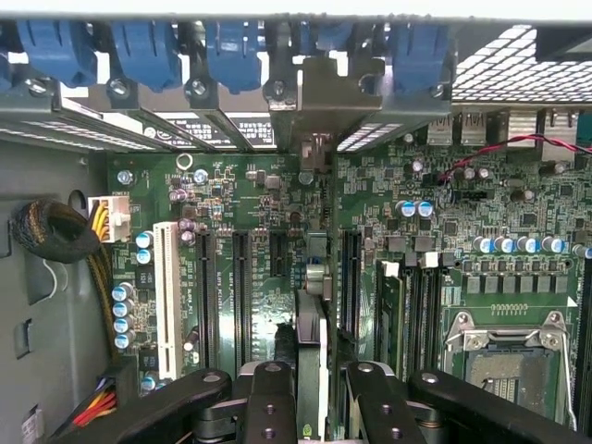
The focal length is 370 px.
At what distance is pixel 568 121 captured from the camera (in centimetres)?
17.5

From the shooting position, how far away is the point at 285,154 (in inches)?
7.97

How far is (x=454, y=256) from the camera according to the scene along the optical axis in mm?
210

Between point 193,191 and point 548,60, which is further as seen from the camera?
point 193,191

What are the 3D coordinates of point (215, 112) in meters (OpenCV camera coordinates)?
(-0.022, -0.032, 0.101)

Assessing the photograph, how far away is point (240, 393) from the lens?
0.096 meters

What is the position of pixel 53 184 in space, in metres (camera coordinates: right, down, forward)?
(-0.111, -0.019, 0.165)

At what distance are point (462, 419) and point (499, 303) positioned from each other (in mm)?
149

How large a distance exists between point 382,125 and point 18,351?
6.50 inches

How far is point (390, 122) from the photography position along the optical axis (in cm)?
10.7

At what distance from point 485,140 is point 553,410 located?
0.556 feet

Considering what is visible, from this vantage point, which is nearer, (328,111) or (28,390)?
(328,111)

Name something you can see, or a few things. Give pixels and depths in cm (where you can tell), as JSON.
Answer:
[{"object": "gpu", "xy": [310, 329]}, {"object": "motherboard", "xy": [259, 305], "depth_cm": 21.0}, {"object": "CPU socket", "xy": [504, 343], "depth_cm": 21.4}]

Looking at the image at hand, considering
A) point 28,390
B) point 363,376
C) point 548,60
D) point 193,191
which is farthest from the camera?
point 193,191

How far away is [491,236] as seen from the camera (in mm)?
209

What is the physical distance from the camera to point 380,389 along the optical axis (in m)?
0.092

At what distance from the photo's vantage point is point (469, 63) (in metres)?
0.115

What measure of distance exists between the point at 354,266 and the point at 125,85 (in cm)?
14.9
